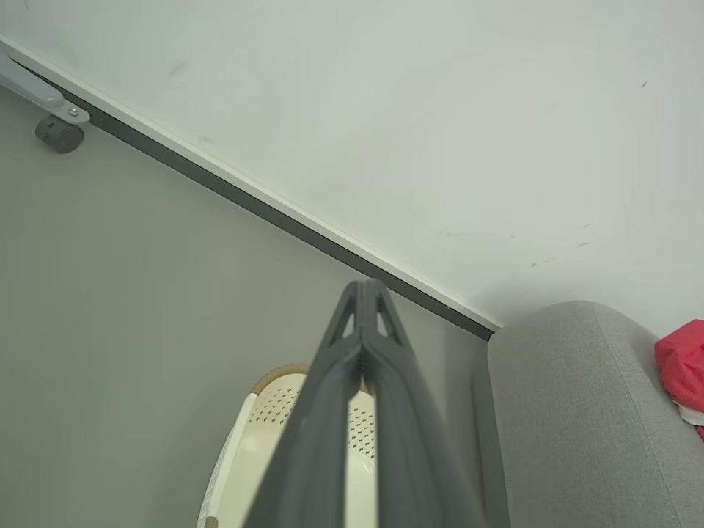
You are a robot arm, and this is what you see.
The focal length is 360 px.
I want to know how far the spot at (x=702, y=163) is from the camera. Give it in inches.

I'd say 22.0 in.

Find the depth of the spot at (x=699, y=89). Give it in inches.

About 19.6 in.

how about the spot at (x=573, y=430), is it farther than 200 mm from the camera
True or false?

True.

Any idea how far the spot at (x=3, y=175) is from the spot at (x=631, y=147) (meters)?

Close to 0.995 m.

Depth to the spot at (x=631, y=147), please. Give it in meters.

The camera is 0.563 m from the spot at (x=631, y=147).

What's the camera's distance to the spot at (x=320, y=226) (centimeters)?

74.3 cm or so.

